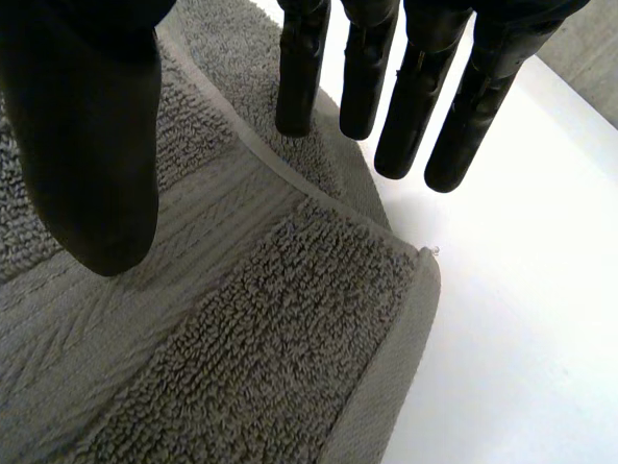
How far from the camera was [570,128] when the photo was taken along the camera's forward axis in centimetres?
43.6

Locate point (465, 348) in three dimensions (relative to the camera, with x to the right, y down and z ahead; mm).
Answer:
(96, 72, 253)

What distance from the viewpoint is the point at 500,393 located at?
0.802ft

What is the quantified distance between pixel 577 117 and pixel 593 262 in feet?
0.706

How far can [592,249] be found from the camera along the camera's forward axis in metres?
0.333

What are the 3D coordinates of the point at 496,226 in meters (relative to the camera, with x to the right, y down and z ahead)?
(0.142, -0.004, 0.314)

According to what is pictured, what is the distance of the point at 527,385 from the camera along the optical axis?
253 millimetres

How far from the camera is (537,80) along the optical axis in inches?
19.17

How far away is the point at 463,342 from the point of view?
0.836 ft

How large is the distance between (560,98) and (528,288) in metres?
0.296

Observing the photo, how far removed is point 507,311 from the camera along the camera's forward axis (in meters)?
0.277

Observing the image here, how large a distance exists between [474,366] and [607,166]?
29.7 centimetres

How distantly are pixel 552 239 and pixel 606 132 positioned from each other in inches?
9.07

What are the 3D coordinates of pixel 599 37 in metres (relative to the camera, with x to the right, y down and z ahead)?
(0.342, -0.230, 0.490)

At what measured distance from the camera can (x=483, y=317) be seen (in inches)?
10.58

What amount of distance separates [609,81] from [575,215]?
252mm

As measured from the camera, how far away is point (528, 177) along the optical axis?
0.358 metres
